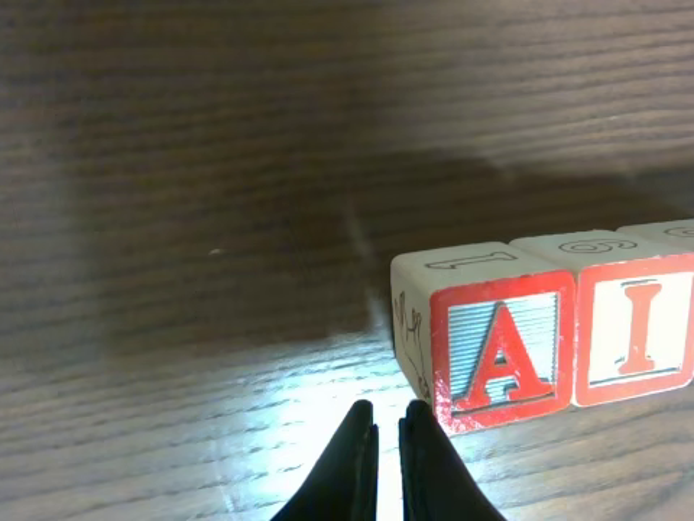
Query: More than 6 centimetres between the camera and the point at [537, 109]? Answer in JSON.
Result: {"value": true}
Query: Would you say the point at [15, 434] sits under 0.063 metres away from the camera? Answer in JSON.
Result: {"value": false}
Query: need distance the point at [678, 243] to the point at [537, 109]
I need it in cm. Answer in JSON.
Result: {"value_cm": 4.4}
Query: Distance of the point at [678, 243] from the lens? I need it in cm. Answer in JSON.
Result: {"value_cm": 9.7}
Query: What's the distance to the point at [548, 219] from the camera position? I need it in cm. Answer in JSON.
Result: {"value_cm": 11.6}
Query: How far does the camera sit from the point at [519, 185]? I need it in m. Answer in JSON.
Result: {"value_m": 0.113}
